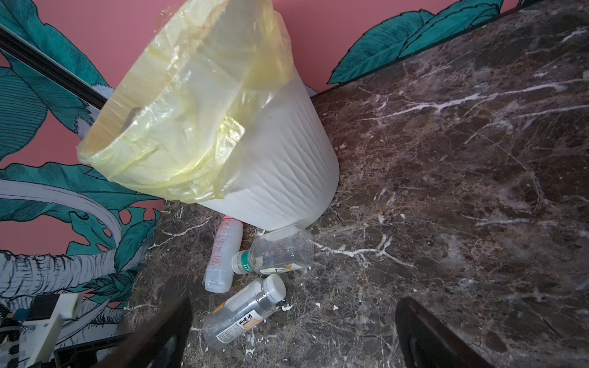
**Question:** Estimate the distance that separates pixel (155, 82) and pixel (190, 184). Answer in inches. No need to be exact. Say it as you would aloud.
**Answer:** Nine inches

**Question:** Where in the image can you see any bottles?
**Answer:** (242, 315)

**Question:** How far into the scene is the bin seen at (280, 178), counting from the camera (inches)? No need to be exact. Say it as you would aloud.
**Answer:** Eleven inches

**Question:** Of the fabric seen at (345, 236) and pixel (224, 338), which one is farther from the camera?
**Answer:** Fabric not found

